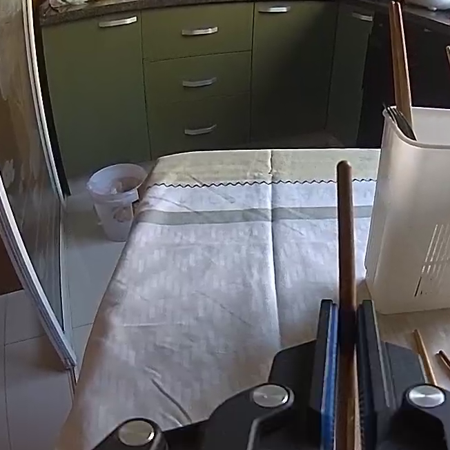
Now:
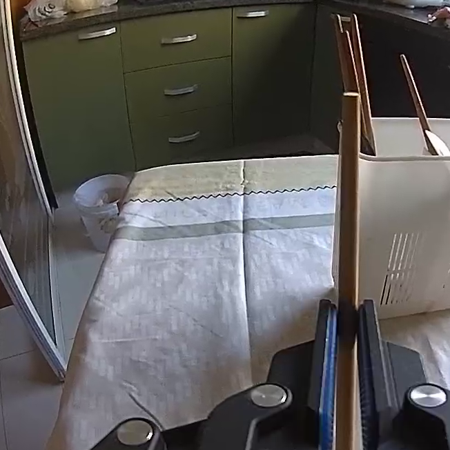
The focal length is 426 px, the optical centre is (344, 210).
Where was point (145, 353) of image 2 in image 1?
[170, 338]
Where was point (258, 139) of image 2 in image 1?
[275, 134]
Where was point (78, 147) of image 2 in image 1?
[93, 135]
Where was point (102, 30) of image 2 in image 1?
[123, 18]
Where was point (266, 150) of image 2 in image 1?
[282, 146]
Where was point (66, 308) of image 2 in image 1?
[76, 295]
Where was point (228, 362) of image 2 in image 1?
[257, 351]
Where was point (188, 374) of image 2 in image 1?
[216, 362]
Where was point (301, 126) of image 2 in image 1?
[318, 124]
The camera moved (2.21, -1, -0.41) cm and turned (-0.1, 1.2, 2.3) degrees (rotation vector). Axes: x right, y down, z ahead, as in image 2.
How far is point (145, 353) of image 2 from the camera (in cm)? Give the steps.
Match in image 1: (170, 338)
Lens distortion: too large to triangulate
Depth ≈ 29.7 cm
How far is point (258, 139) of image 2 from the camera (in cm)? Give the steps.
Match in image 1: (275, 134)
Lens distortion: small
With the camera's turn undone = (275, 134) rotated by (0.1, -1.2, -2.3) degrees = (263, 136)
Shift in x = 263 - 258 = 5 px, too small to triangulate
Depth ≈ 198.7 cm
